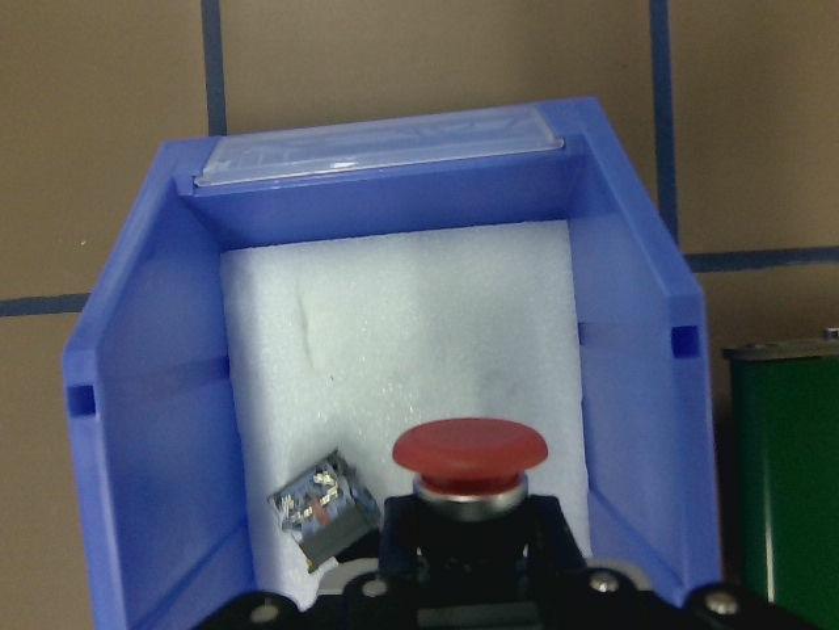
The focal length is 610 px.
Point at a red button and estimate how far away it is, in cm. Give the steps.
Location: (464, 456)
Edge pixels: (393, 456), (547, 456)
Span in the image = 547 - 393 = 154 px
Actual span ≈ 4.0 cm
Depth = focal length · actual span / span in the image = 610 · 4.0 / 154 = 15.8 cm
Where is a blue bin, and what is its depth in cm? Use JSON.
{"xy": [147, 366], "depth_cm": 22.4}
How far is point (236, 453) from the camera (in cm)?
29.6
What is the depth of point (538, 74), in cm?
32.4
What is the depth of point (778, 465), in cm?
25.4
